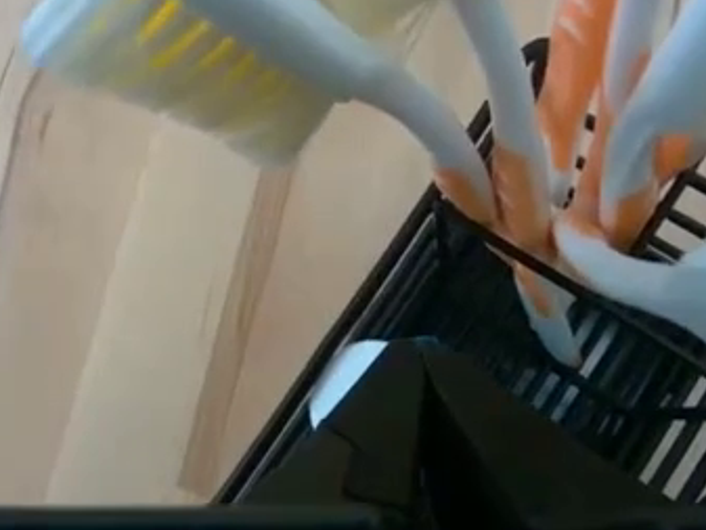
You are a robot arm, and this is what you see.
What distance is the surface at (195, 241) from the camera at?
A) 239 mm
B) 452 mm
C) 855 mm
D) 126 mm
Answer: A)
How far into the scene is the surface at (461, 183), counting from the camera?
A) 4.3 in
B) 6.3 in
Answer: A)
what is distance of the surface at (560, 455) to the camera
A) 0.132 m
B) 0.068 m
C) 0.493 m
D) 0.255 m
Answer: B)
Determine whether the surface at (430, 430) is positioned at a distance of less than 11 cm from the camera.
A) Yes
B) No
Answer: A)
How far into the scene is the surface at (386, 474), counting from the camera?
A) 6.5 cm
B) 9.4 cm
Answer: A)
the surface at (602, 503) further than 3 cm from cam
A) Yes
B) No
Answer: A)
